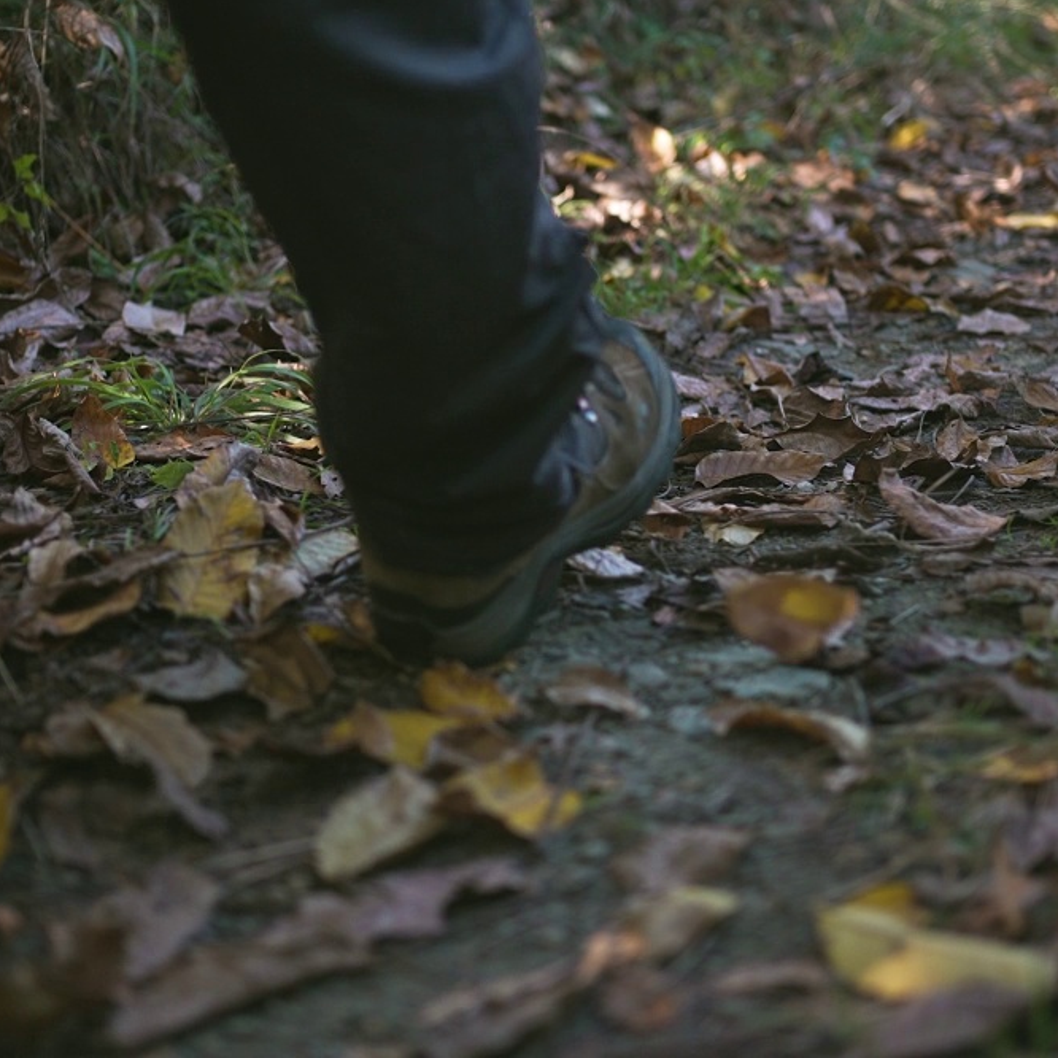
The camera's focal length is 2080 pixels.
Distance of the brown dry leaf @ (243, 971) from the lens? Close to 1.001 meters.
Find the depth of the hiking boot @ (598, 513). The camera is 1.306 meters from the hiking boot @ (598, 513).
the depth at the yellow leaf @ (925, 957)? Depth: 0.964 meters.
